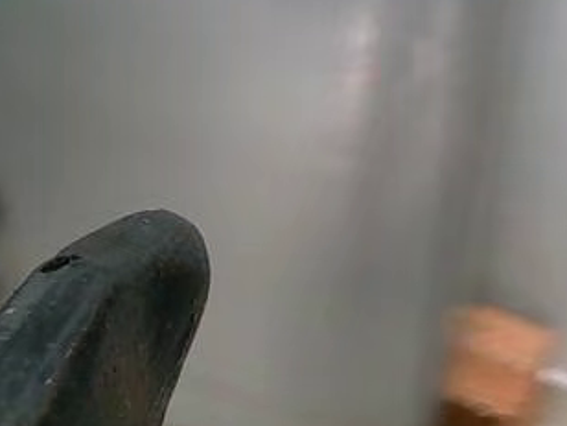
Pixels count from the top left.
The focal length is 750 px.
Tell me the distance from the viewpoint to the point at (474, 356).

approximately 92.5 cm

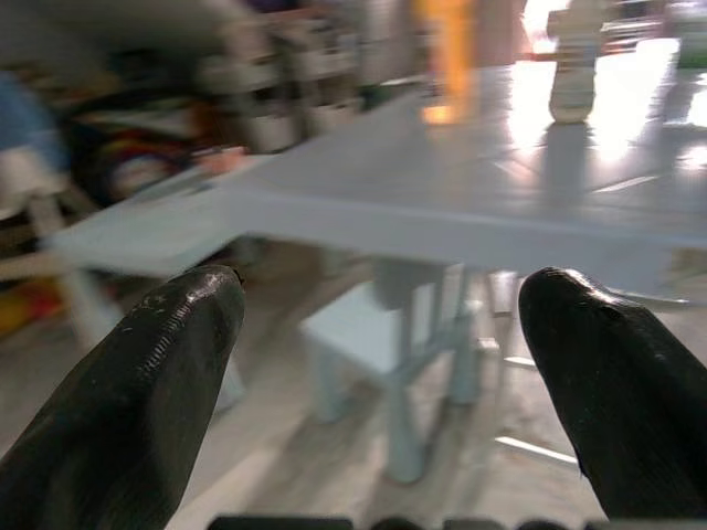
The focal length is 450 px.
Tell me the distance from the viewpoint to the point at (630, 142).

approximately 39.2 cm

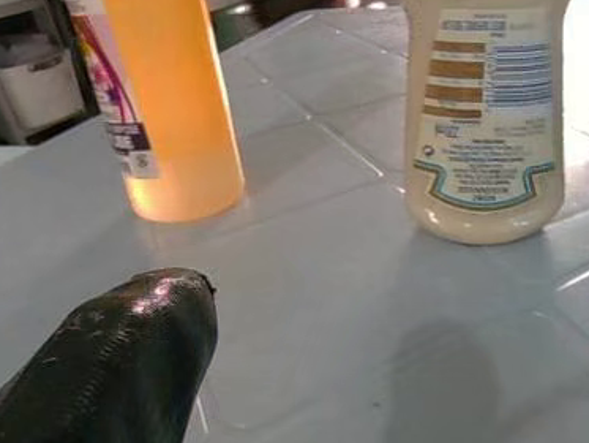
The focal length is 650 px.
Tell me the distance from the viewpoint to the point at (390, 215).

approximately 27.9 cm

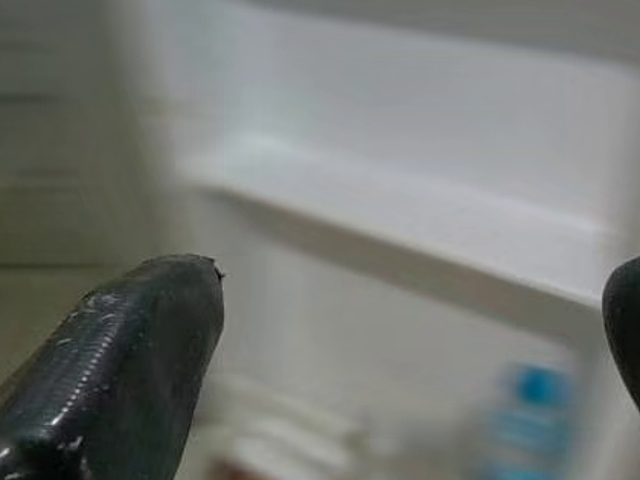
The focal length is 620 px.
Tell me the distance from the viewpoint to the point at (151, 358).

approximately 7.7 cm

